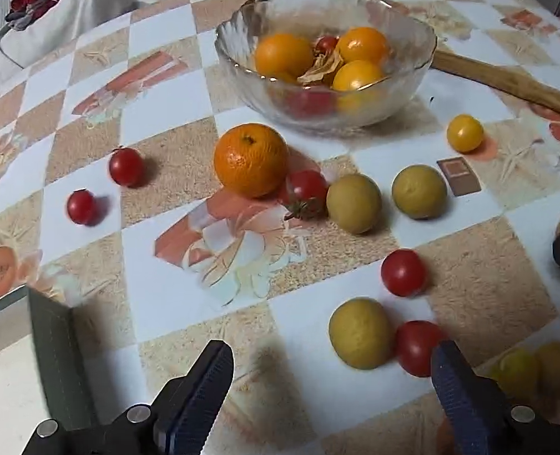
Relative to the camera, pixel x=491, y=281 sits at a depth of 14 centimetres.
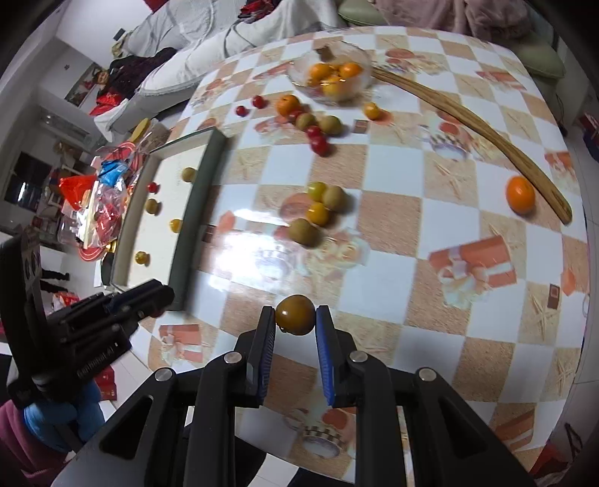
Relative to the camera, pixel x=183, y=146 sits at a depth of 37 centimetres.
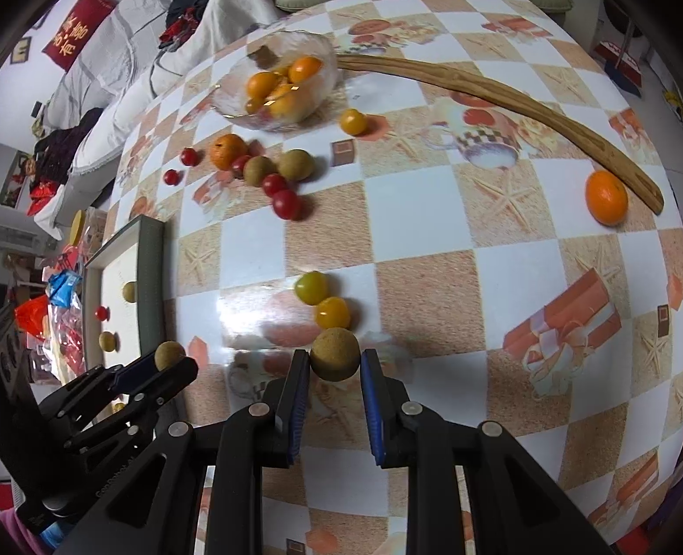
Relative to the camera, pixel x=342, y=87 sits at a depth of 21 centimetres.
